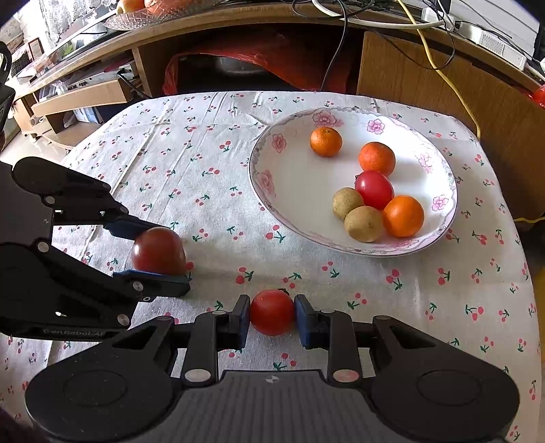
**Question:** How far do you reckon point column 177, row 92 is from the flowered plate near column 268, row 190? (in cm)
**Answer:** approx. 38.3 cm

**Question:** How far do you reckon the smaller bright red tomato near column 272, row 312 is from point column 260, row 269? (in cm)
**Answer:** approx. 5.7 cm

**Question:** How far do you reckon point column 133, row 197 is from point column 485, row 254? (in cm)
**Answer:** approx. 35.2 cm

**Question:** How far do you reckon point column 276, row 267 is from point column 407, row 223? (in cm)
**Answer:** approx. 10.1 cm

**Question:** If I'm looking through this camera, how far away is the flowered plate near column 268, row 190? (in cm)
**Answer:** approx. 19.8 cm

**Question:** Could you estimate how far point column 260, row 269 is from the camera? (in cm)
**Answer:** approx. 18.8 cm

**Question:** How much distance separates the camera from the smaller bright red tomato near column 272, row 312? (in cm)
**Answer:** approx. 13.5 cm

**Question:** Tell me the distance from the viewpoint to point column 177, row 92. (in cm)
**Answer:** approx. 41.3 cm

